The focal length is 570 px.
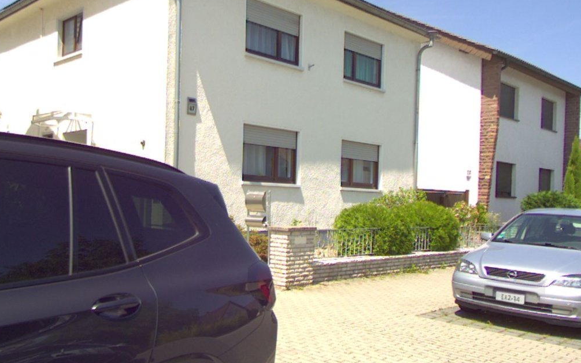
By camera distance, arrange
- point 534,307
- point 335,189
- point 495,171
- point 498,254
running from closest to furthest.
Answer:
point 534,307 < point 498,254 < point 335,189 < point 495,171

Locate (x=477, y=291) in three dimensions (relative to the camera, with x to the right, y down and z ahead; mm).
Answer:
(2263, 1317, 7662)

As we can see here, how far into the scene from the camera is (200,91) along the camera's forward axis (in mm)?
11890

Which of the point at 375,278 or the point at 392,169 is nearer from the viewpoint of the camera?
the point at 375,278

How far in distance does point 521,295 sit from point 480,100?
632 inches

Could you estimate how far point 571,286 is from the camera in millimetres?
7185

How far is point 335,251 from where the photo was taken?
10338 millimetres

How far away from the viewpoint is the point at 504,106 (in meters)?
24.6

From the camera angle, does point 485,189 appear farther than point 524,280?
Yes

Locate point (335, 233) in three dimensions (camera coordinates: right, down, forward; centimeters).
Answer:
(81, 95, 1118)

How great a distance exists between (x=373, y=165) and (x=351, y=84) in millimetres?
2659

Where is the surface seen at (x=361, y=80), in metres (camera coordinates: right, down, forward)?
(1.84, -2.63, 16.41)

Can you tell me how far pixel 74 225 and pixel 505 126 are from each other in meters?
23.4

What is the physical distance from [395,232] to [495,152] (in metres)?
11.7

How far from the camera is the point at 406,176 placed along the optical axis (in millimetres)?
18324

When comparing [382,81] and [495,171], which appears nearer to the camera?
[382,81]

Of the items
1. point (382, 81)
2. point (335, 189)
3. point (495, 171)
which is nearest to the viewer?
point (335, 189)

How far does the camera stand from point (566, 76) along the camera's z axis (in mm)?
26721

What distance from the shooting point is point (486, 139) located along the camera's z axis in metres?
22.2

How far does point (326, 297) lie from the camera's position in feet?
28.1

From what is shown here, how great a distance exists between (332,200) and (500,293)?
767 cm

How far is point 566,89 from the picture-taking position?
95.5 ft

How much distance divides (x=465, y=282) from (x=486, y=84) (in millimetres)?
15929
